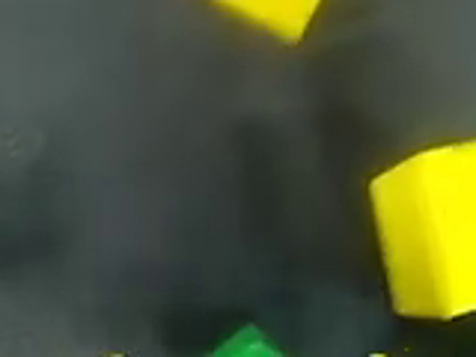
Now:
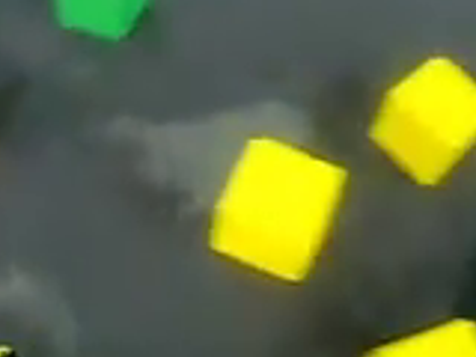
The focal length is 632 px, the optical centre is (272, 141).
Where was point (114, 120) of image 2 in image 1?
out of view
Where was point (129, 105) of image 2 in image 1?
out of view
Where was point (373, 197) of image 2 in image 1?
out of view
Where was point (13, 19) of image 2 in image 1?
out of view
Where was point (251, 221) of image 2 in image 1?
out of view
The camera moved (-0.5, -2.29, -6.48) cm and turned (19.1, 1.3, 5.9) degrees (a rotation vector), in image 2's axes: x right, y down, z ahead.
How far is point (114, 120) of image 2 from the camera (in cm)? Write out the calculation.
Same point in image 1: out of view, so can't triangulate
Depth: about 23.1 cm
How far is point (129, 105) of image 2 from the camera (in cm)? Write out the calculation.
Same point in image 1: out of view, so can't triangulate
Depth: about 23.6 cm
